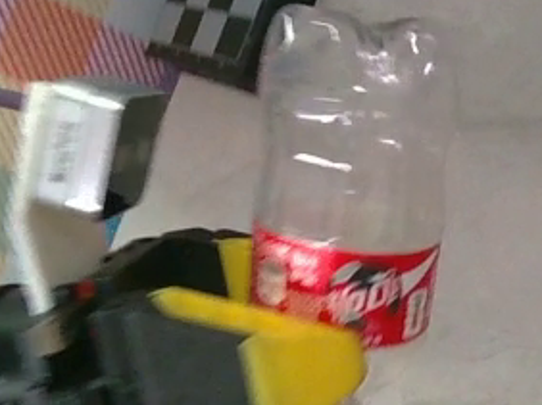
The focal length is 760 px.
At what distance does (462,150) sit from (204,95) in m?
0.322

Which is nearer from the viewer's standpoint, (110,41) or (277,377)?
(277,377)

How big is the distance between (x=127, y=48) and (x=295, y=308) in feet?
2.086

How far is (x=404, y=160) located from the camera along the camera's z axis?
0.709ft

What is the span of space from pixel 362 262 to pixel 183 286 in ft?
0.313

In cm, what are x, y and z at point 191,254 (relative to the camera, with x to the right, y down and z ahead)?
(-3.0, 2.0, 29.0)

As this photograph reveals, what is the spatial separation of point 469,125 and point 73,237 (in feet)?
1.063

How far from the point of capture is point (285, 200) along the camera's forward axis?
0.226 m

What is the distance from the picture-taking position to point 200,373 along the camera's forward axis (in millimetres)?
209

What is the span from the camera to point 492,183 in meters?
0.475

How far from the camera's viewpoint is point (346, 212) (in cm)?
21.8

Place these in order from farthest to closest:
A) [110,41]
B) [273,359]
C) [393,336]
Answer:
[110,41] > [393,336] > [273,359]

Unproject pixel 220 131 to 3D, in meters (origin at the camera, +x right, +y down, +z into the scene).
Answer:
(-0.047, -0.067, 0.713)

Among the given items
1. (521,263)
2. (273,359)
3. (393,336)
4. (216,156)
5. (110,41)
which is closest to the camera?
(273,359)

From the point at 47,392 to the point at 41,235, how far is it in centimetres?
4.9

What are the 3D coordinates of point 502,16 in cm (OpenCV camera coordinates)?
(15.7, -12.7, 50.3)

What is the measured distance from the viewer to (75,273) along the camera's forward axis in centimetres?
25.2

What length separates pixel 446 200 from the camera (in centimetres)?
49.9

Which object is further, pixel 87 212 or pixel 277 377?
pixel 87 212

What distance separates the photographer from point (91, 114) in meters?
0.227

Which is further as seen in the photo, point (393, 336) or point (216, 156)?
point (216, 156)

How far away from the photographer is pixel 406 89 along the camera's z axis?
0.703ft

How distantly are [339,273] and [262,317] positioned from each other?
0.084 ft
